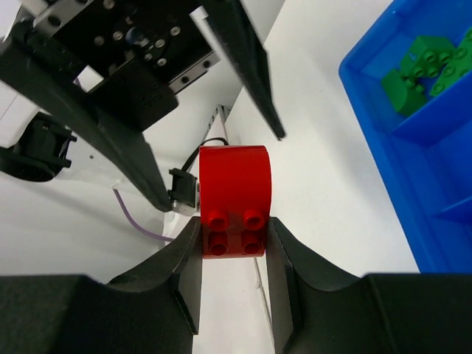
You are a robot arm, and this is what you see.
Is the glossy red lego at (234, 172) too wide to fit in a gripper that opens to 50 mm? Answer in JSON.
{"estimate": false}

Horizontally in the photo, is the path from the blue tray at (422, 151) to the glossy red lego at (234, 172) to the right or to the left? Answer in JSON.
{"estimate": "left"}

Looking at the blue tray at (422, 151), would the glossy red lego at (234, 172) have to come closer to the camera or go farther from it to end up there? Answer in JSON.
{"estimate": "farther"}

